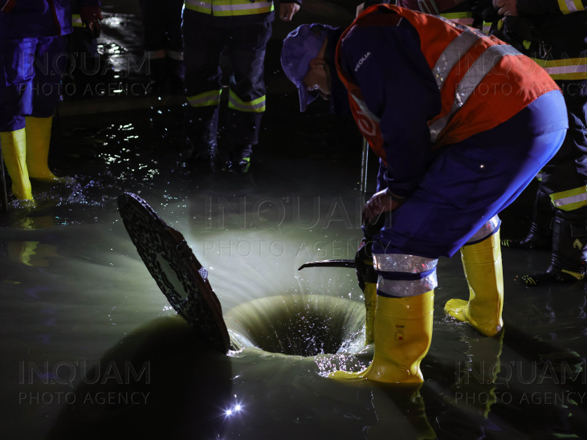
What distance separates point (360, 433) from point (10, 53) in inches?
118

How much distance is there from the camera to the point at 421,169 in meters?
1.95

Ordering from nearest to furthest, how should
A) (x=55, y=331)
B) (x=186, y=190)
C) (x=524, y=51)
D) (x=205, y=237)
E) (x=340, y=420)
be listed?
1. (x=340, y=420)
2. (x=55, y=331)
3. (x=524, y=51)
4. (x=205, y=237)
5. (x=186, y=190)

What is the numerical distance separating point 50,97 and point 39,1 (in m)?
0.60

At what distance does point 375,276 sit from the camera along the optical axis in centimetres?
244

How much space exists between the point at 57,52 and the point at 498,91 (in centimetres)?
294

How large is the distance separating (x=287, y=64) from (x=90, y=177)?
247 cm

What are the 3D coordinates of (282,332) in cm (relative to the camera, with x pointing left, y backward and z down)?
(5, -269, 50)

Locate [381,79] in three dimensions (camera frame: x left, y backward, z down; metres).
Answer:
(-0.26, -1.80, -0.42)

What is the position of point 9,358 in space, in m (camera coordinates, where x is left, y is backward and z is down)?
(1.04, -2.19, 0.51)

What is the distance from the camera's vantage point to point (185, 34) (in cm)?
433

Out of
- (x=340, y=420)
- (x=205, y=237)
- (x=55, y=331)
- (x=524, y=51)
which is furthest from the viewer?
(x=205, y=237)

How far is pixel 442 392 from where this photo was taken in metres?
2.09

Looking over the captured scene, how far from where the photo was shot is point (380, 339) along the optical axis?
82.1 inches

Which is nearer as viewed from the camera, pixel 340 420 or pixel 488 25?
pixel 340 420

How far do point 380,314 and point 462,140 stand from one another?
65 centimetres

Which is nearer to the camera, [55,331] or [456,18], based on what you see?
[55,331]

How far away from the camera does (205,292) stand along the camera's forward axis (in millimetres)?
2094

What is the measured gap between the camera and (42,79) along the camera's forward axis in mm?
3748

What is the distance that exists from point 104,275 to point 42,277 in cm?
28

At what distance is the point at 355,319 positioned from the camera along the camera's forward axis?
107 inches

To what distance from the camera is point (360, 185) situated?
411 centimetres
